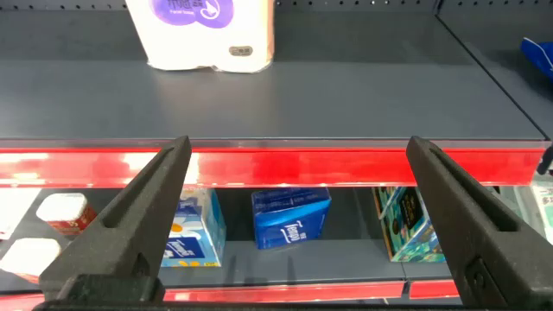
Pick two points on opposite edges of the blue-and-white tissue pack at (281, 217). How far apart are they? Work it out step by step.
True span: about 14.2 cm
Opposite edges: (254, 220), (326, 213)
Apparent span = sqrt((326 - 254)^2 + (220 - 213)^2) = 72 px
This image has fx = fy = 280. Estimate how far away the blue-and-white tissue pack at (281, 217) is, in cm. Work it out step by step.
Distance from the camera = focal length * true span / apparent span = 280 * 14.2 / 72 = 55.2 cm
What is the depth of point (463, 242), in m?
0.090
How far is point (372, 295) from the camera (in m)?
0.597
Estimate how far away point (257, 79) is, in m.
0.330
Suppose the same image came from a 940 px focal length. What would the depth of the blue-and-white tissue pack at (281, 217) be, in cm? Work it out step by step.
Distance from the camera = focal length * true span / apparent span = 940 * 14.2 / 72 = 185.4 cm
